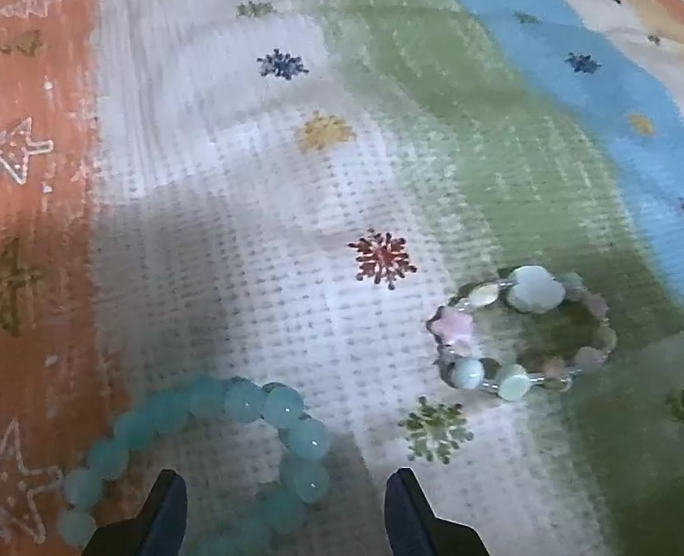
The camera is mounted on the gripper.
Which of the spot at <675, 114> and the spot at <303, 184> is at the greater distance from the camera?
The spot at <675, 114>.
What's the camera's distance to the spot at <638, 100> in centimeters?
Roughly 26.6 centimeters.
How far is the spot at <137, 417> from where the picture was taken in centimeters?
Roughly 12.9 centimeters.
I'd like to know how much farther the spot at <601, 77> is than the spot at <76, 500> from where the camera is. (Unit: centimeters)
Roughly 15.6 centimeters.
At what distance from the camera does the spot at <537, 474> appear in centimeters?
Roughly 13.9 centimeters.
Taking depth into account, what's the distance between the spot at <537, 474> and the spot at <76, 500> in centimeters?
Roughly 13.7 centimeters.
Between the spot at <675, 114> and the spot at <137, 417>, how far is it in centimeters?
Roughly 35.2 centimeters.
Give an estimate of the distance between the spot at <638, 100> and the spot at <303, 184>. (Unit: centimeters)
Roughly 23.6 centimeters.
